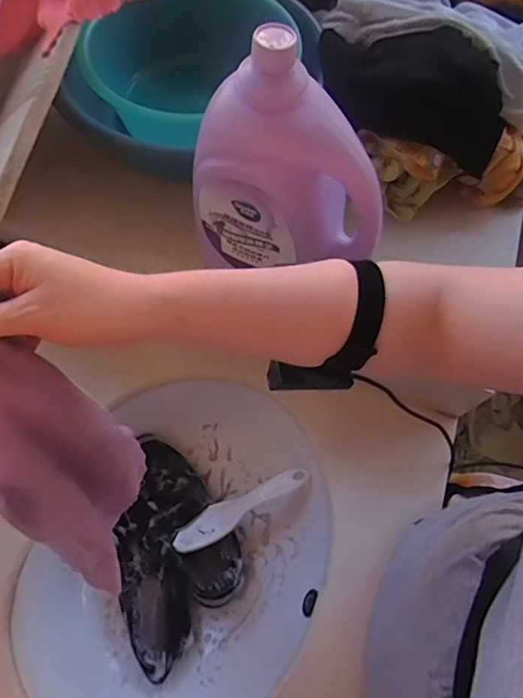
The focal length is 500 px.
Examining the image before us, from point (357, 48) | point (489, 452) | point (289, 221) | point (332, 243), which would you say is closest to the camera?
point (289, 221)

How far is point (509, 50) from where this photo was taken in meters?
0.577

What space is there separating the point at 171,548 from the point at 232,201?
47.5cm

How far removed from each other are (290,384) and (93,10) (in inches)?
17.72

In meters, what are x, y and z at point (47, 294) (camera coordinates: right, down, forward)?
(-0.126, -0.033, 0.297)

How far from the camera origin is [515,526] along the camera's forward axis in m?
0.422

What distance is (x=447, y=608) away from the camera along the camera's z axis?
0.395 m

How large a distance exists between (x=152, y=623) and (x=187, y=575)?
0.075 m

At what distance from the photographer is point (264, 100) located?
1.242ft

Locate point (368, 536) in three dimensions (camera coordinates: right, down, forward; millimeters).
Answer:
(129, 223, 613)

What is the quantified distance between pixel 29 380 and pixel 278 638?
1.594ft

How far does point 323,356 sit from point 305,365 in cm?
1.8

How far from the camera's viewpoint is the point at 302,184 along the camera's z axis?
16.70 inches

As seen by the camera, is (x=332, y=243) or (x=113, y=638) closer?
(x=332, y=243)

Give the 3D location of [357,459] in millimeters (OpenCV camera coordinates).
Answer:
(122, 139, 644)

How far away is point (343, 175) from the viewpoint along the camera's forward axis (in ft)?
1.381

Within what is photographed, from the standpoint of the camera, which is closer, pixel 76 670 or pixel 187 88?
pixel 76 670

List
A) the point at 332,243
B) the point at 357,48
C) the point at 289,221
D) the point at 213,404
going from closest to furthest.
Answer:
the point at 289,221 → the point at 332,243 → the point at 357,48 → the point at 213,404

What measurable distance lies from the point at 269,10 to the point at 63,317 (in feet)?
1.976

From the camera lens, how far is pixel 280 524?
2.382ft

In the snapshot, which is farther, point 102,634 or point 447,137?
point 102,634

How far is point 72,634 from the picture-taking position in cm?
64.6

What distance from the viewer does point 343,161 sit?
1.353ft
